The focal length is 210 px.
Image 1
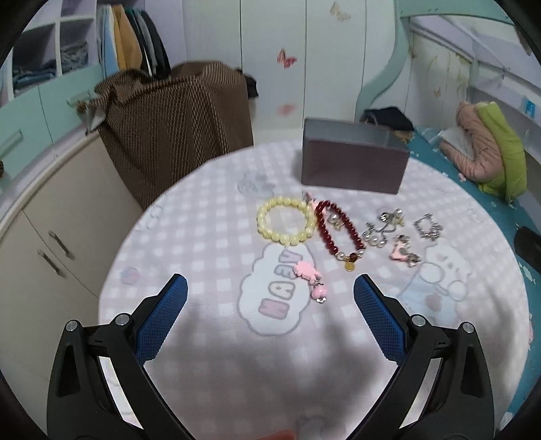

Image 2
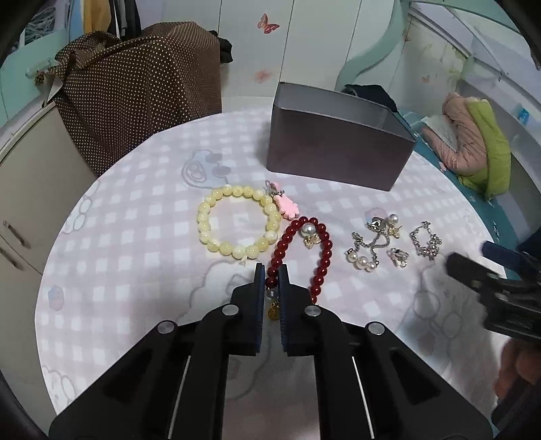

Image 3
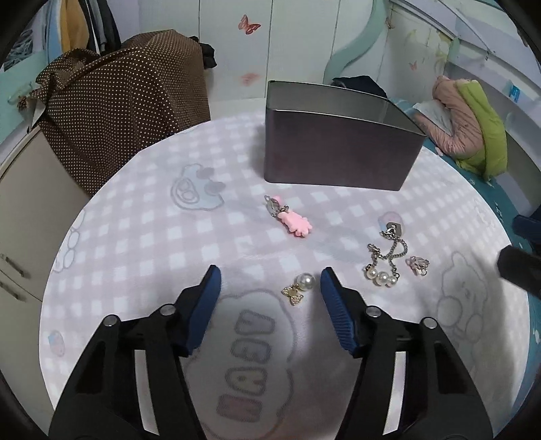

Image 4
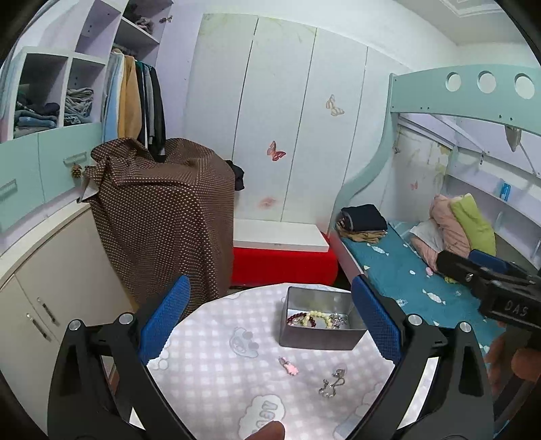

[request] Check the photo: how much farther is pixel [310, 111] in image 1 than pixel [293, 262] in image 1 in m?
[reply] 1.065
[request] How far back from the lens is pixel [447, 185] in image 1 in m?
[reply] 0.271
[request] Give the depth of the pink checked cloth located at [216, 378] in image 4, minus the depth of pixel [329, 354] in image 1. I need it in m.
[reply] 0.115
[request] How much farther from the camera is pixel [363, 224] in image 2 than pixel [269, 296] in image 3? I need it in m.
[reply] 0.053
